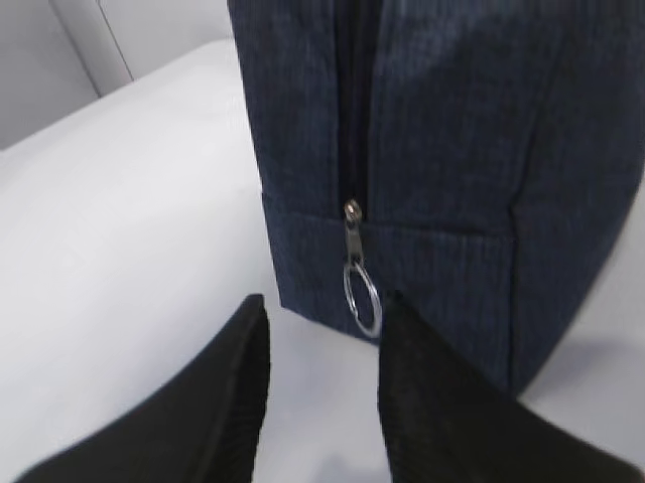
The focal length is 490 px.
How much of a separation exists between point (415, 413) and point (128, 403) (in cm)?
21.8

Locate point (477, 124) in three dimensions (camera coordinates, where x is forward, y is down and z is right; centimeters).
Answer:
(14.5, -2.9, 4.4)

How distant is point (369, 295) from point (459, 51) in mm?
101

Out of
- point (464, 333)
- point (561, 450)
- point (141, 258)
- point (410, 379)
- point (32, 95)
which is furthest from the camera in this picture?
point (32, 95)

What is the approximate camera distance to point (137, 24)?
0.880 meters

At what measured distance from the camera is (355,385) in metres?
0.238

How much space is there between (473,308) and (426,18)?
4.15 inches

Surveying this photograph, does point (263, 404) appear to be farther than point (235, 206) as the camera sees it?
No

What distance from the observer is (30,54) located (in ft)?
3.302

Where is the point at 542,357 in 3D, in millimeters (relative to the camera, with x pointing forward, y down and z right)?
(205, 55, 90)

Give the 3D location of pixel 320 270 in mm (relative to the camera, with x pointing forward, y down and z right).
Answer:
(213, 20, -2)

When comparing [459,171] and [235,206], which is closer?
[459,171]

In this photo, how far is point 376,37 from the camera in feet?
0.481

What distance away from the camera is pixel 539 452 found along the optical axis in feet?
0.201

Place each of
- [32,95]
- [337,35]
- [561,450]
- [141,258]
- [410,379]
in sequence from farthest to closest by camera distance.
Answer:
[32,95] → [141,258] → [337,35] → [410,379] → [561,450]

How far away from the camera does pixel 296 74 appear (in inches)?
6.48

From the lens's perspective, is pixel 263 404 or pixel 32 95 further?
pixel 32 95

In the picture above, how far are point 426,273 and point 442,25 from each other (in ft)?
0.291

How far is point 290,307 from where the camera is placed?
0.255 metres

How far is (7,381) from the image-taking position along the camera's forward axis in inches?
11.36

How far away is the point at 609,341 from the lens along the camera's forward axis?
22.8cm

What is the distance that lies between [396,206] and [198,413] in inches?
4.50
